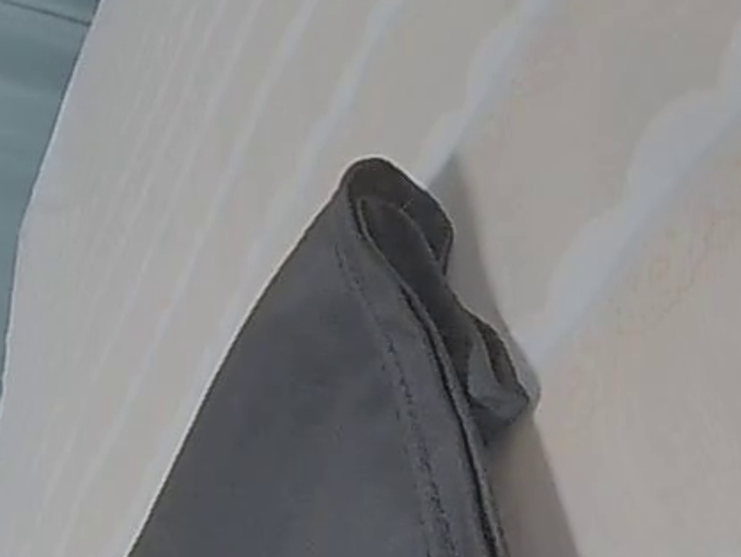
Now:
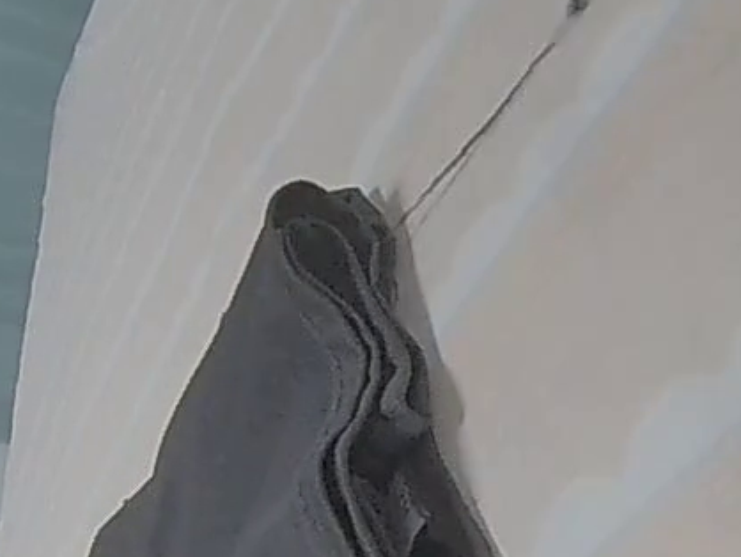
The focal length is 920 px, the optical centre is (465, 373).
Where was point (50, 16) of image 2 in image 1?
[18, 135]
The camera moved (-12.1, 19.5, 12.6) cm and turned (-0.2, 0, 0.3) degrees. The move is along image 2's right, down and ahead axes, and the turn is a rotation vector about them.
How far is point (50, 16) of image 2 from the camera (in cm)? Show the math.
Same point in image 1: (18, 135)
Lens distortion: too large to triangulate
Depth by eye ≈ 159.7 cm
